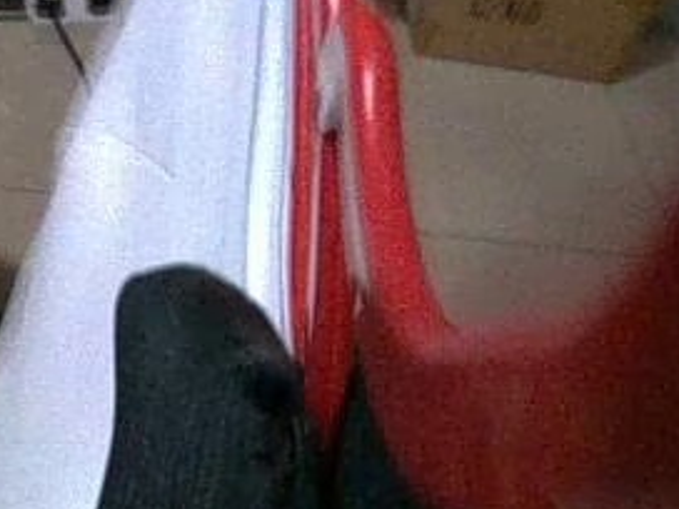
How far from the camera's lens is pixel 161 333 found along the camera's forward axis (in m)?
0.085

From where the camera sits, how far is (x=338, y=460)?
87 mm

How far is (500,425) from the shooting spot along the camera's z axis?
0.083m

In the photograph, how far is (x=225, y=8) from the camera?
0.510 feet

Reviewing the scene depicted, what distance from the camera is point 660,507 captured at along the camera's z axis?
82mm

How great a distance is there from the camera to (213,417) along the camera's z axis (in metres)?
0.076

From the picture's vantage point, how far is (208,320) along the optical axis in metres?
0.086
